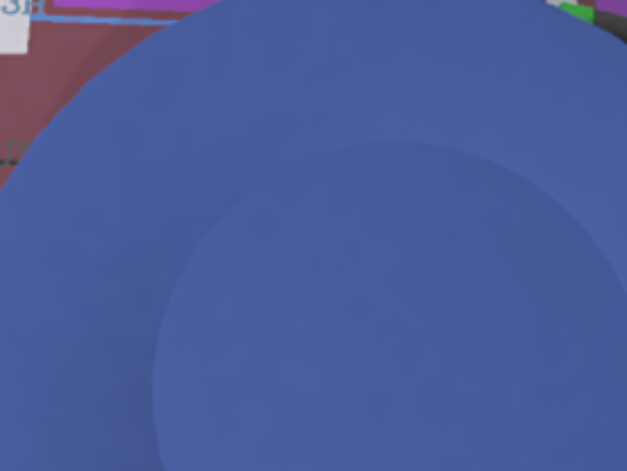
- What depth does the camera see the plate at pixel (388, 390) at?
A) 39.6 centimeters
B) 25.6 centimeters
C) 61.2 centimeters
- B) 25.6 centimeters
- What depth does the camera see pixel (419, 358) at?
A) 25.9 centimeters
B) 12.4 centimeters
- A) 25.9 centimeters
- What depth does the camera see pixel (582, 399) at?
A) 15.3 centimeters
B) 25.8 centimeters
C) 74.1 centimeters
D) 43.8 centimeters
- B) 25.8 centimeters
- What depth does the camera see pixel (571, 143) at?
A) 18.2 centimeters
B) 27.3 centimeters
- B) 27.3 centimeters
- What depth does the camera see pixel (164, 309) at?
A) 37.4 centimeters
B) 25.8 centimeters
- B) 25.8 centimeters
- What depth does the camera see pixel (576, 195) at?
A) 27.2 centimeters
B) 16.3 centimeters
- A) 27.2 centimeters
